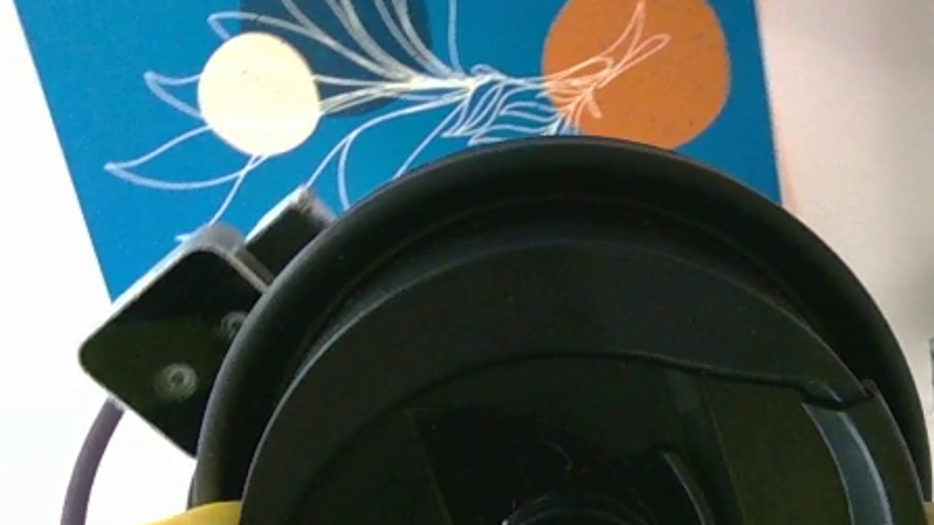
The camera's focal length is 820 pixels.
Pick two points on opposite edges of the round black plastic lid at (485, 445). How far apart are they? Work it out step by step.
Real size: about 8.3 cm
Edge pixels: (203, 445), (924, 445)
Apparent size = 924 - 203 = 721 px
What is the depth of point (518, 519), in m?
0.080
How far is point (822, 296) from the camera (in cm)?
9.5
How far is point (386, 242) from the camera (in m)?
0.093
